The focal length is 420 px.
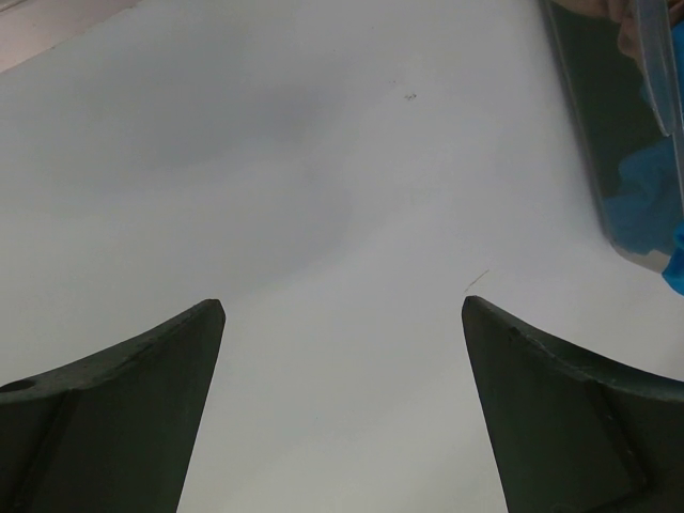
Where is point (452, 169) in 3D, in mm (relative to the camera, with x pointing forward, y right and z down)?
(275, 71, -60)

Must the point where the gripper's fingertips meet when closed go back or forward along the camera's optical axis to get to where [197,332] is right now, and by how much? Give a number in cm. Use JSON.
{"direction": "back", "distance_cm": 2.6}

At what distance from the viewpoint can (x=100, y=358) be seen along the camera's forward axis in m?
0.092

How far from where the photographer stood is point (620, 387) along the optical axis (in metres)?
0.070

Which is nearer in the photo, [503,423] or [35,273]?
[503,423]

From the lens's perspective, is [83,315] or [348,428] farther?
[348,428]

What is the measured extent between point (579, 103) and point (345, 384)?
257 mm

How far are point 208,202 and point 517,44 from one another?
0.733 feet

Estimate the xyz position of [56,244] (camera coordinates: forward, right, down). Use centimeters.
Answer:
(19.7, -13.8, -0.7)

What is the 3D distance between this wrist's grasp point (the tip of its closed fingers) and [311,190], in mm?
109

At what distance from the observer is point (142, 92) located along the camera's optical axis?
0.197 m

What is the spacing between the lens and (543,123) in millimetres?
297

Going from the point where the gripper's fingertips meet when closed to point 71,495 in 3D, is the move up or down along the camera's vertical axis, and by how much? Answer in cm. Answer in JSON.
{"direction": "down", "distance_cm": 2.3}

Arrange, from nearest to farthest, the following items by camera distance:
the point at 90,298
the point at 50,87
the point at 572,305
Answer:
the point at 50,87 → the point at 90,298 → the point at 572,305

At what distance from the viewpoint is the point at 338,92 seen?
233mm

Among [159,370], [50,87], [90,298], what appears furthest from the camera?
[90,298]

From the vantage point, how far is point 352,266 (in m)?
0.263

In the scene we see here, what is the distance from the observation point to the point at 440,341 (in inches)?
12.04

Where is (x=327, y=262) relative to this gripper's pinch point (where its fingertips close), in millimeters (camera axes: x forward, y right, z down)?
(106, -9, -16)

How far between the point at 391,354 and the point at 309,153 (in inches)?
5.79

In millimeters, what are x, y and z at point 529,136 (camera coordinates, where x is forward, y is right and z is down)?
(295, 131, -88)

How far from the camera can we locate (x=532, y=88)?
286 mm

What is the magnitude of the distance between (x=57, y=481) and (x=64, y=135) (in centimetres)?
17.3

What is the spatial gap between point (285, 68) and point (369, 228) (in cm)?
10.2

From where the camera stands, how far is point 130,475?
0.086 metres

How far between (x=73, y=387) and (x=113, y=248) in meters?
0.154
